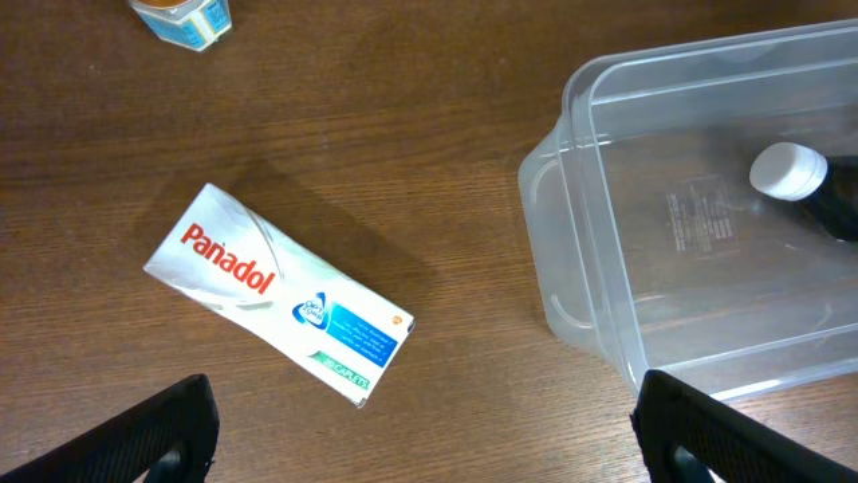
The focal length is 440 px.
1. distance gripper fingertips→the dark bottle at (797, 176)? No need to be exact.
26 centimeters
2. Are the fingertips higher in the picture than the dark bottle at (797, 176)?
no
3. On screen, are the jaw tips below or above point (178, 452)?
above
